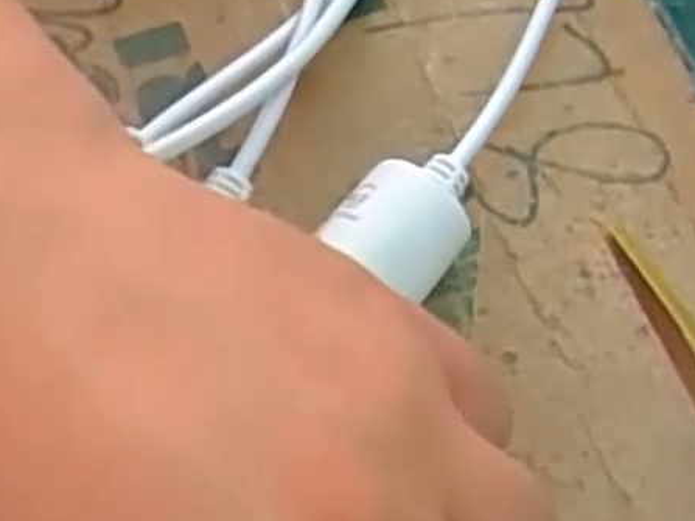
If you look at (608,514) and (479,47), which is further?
(479,47)

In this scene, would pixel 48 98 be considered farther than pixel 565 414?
No

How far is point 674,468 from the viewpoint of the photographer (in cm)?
24.9

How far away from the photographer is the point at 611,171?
0.923 feet

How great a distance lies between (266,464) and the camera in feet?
0.525

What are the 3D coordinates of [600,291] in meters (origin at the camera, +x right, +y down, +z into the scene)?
(0.062, 0.008, 0.268)

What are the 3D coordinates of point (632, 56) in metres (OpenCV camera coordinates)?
(0.076, -0.055, 0.295)

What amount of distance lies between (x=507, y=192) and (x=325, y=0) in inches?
2.69

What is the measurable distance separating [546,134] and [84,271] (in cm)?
15.2

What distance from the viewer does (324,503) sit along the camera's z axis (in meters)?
0.159

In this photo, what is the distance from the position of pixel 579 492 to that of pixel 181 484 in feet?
0.396

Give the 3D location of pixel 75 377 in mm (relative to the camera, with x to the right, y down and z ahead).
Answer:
(-39, 17, 164)

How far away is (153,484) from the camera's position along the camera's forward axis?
0.158 metres

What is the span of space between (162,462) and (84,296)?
1.11 inches

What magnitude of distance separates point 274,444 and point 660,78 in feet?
0.581

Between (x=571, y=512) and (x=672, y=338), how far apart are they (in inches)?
1.96

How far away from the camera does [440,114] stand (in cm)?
29.0

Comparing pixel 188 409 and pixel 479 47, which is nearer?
pixel 188 409

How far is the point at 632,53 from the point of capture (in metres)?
0.295

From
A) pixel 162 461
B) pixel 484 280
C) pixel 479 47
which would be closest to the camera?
pixel 162 461

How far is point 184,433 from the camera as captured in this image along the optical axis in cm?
16.1

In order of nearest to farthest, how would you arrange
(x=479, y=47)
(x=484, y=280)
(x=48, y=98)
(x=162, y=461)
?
1. (x=162, y=461)
2. (x=48, y=98)
3. (x=484, y=280)
4. (x=479, y=47)

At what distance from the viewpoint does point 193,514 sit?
15.7 cm
